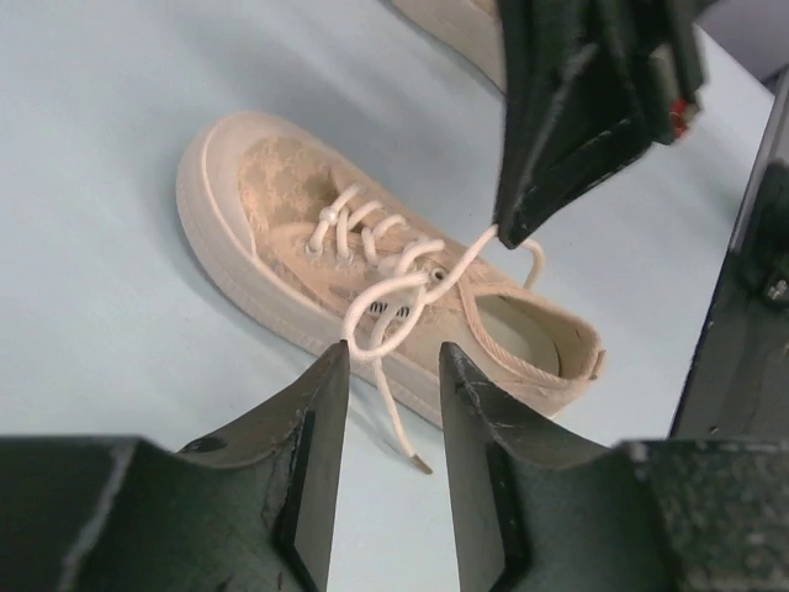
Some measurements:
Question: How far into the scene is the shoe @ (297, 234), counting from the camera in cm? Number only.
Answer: 23.5

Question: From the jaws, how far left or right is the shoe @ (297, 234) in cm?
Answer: left 4.7

